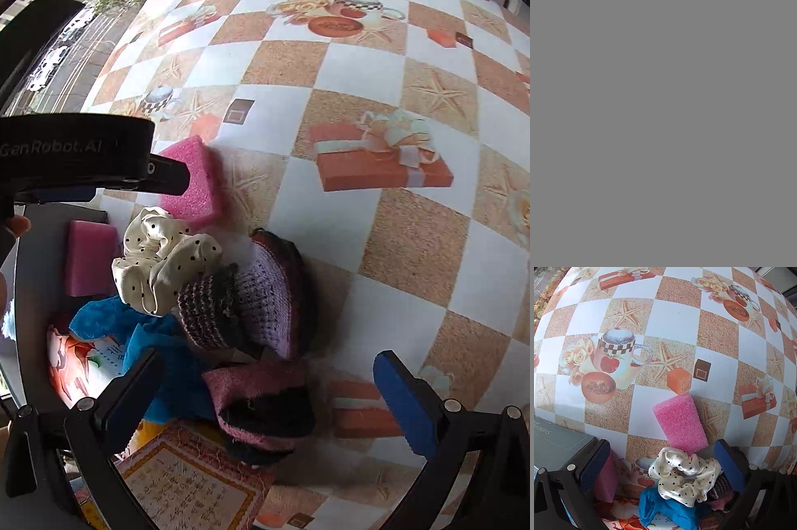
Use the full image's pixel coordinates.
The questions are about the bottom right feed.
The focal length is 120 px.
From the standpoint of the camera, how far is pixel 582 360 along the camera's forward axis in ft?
0.448

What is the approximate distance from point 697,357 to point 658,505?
19.3cm

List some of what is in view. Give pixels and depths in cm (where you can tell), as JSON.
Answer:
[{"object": "white polka-dot scrunchie", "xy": [685, 475]}, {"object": "grey box", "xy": [543, 445]}, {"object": "blue cloth", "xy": [665, 510], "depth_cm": 12.9}, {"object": "pink sponge", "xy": [681, 423], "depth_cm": 13.3}]

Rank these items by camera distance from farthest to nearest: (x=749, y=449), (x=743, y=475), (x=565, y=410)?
(x=749, y=449)
(x=565, y=410)
(x=743, y=475)

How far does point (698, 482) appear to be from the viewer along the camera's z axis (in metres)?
0.115

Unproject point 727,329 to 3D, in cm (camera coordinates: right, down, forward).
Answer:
(9.1, -10.2, 14.5)

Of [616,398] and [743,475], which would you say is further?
[616,398]

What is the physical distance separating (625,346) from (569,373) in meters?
0.092

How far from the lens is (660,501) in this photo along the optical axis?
0.422 feet

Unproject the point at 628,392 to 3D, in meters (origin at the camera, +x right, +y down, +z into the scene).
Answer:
(-0.044, -0.007, 0.145)

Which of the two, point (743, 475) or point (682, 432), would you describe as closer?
point (743, 475)

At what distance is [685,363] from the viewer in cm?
14.6

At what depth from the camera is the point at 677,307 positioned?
0.138m

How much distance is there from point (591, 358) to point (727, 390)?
186mm

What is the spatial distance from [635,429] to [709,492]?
0.407ft

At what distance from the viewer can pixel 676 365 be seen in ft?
0.477

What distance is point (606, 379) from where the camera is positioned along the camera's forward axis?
14.2cm

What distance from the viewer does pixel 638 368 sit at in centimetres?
14.3
